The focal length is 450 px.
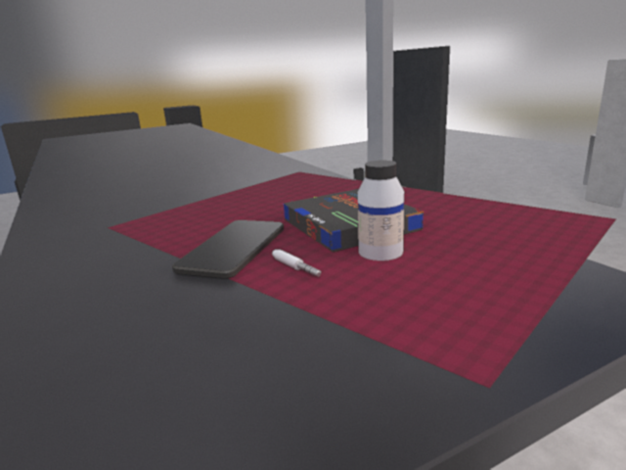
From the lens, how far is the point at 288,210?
55.7 centimetres

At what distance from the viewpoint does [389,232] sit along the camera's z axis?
1.421 feet

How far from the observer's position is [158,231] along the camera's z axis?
0.56 meters

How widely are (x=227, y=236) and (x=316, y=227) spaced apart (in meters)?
0.10

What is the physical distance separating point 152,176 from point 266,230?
0.45m

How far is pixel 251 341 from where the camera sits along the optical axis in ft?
1.06

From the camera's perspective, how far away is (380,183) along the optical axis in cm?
42.2

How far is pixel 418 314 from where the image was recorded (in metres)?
0.34

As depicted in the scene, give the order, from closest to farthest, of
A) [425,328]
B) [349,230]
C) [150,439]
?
[150,439] → [425,328] → [349,230]

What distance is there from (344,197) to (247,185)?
0.24 m

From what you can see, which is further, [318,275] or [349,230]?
[349,230]

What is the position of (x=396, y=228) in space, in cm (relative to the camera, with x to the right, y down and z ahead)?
(8.1, -0.6, 43.5)

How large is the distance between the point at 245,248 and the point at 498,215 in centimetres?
30.8

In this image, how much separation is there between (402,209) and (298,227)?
146 mm

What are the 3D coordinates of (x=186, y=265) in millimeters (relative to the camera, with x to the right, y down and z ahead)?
(-123, 30, 436)

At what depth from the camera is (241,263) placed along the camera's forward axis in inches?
17.19

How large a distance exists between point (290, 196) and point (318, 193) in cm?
4.3

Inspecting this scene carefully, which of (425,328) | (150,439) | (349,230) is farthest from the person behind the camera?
(349,230)

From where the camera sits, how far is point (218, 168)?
90.4 cm

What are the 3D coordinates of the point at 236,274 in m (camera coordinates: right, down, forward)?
(-0.073, 0.038, 0.427)

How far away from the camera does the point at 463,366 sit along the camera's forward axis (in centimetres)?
28.4

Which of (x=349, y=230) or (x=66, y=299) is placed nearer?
(x=66, y=299)

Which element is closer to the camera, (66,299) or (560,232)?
(66,299)
